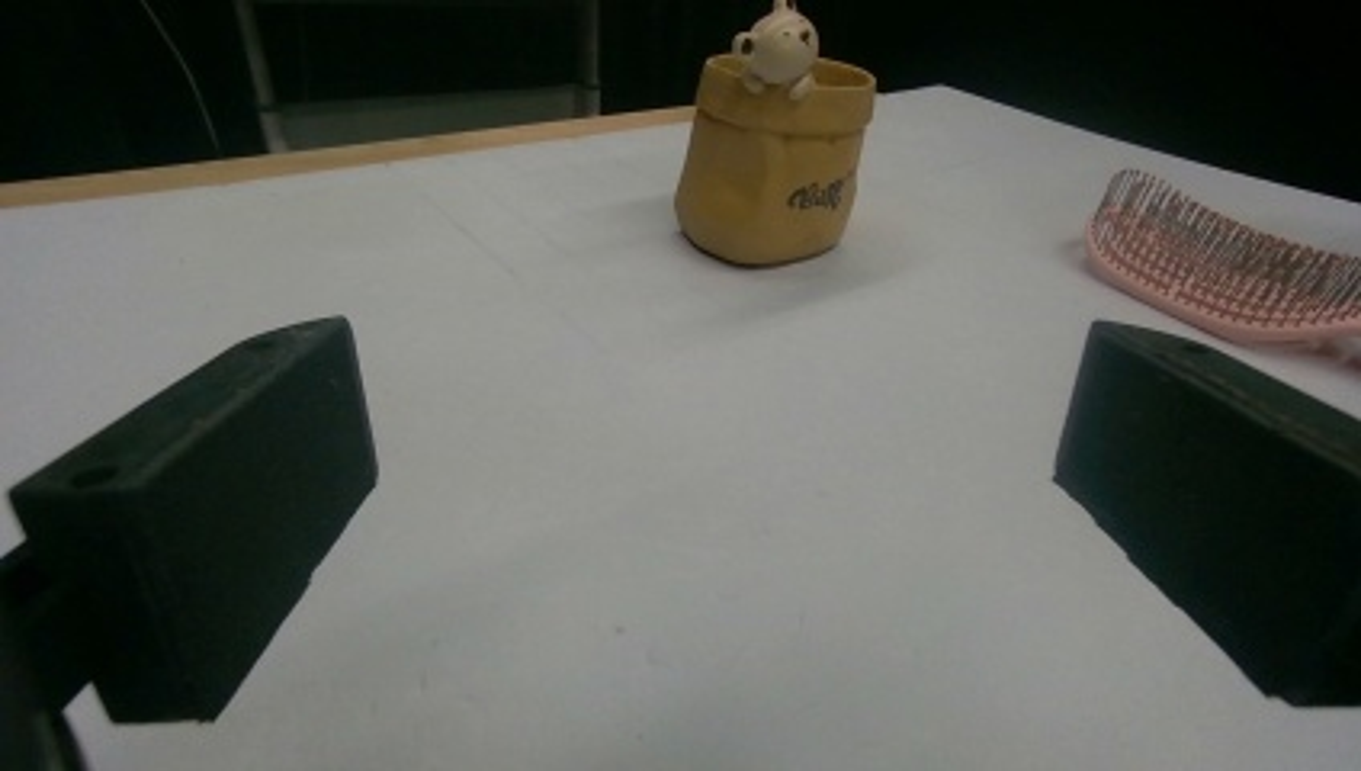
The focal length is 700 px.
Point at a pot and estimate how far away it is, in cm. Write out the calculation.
Pixel: (775, 159)
Edges: (695, 118), (858, 153)
Apparent size = √((858 - 695)² + (153 - 118)²) = 167 px
Physical size ≈ 7.3 cm
Distance from the camera = focal length · physical size / apparent size = 700 · 7.3 / 167 = 30.6 cm
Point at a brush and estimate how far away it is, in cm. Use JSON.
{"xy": [1227, 255], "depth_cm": 32.2}
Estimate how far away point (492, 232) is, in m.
0.325
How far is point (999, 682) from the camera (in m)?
0.154
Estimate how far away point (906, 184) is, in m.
0.430
